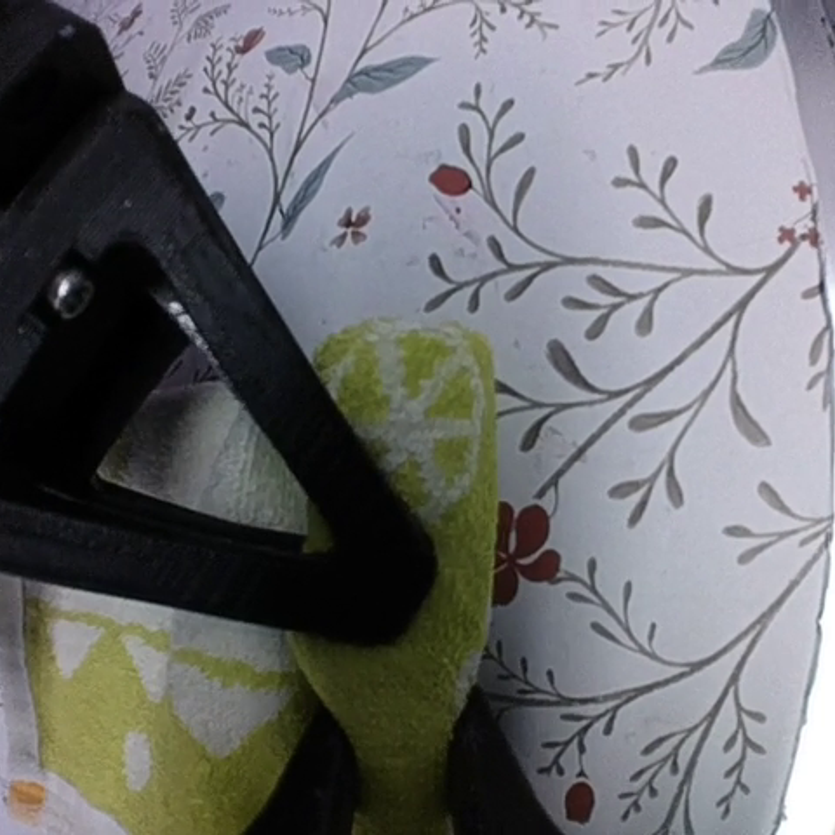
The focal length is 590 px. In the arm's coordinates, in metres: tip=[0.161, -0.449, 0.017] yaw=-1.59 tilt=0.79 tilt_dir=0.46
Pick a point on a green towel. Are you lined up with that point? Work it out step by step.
Green towel: at (166, 717)
Where the gripper would land if lowered vertically: (403, 709)
Gap right in the picture ~ -0.051 m
Gap up in the picture ~ -0.009 m
Picture right, in the arm's axes = (cos(yaw), sin(yaw)) = (cos(-1.59), sin(-1.59)) = (-0.019, -1.000)
Picture up, in the arm's axes = (-sin(yaw), cos(yaw)) = (1.000, -0.019)
Move = gap right * picture right + gap up * picture up = -0.051 * (-0.019, -1.000) + (-0.009) * (1.000, -0.019) = (-0.008, 0.051) m
Goal = tip + move = (0.161, -0.449) + (-0.008, 0.051) = (0.153, -0.398) m
Distance to move = sqrt((-0.008)**2 + 0.051**2) = 0.052 m
Lined up (within 0.02 m)? 0.052 >= 0.02, so no
